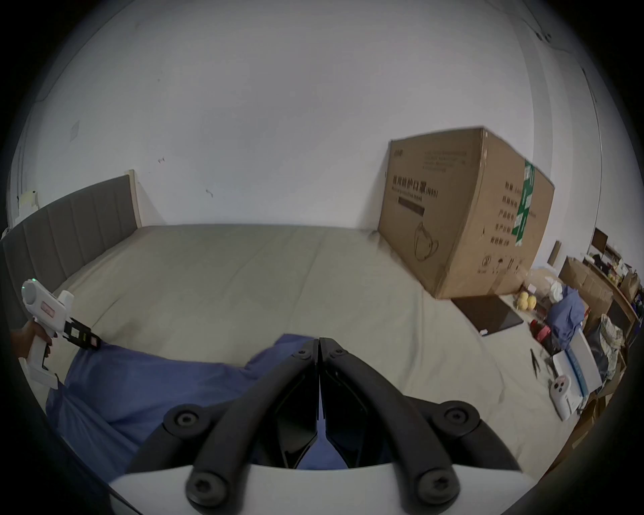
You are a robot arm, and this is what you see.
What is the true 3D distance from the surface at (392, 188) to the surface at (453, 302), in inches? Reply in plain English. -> The distance separating the surface at (392, 188) and the surface at (453, 302) is roughly 22.9 in.
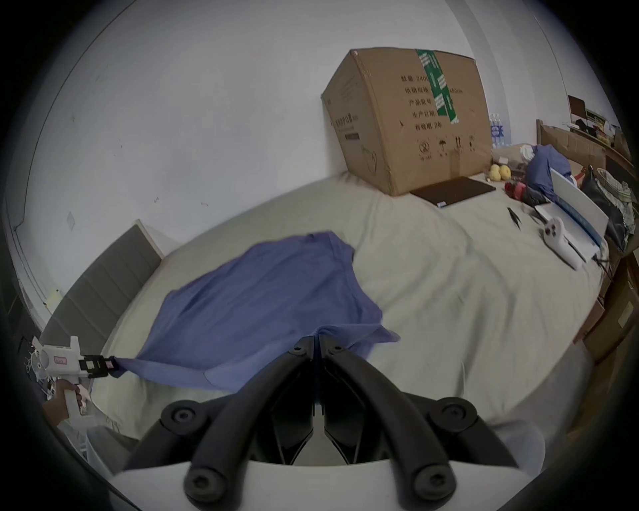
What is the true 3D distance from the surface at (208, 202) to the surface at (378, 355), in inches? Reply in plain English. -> The distance separating the surface at (208, 202) and the surface at (378, 355) is roughly 48.9 in.
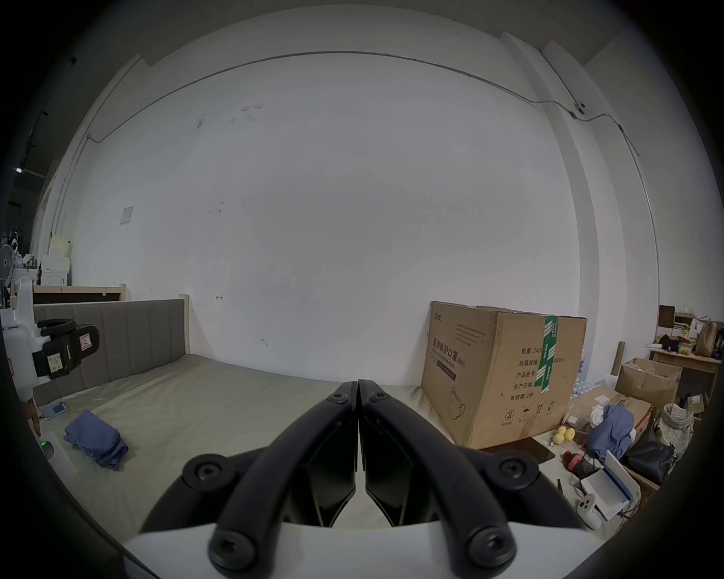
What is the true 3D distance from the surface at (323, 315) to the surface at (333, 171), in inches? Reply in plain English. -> The distance separating the surface at (323, 315) and the surface at (333, 171) is roughly 32.9 in.
